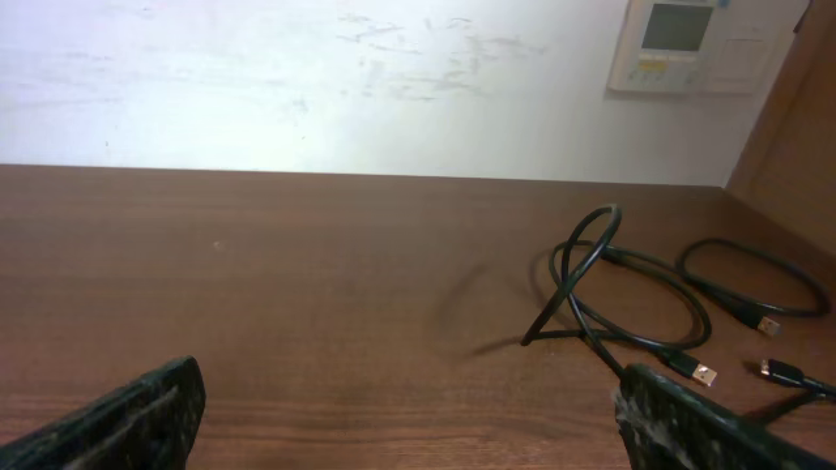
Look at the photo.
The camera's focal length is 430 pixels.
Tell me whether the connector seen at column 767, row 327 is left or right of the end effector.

right

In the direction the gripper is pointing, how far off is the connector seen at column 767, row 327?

23.6 centimetres

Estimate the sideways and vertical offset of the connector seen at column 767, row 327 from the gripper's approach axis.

right 31.3 centimetres / down 16.0 centimetres

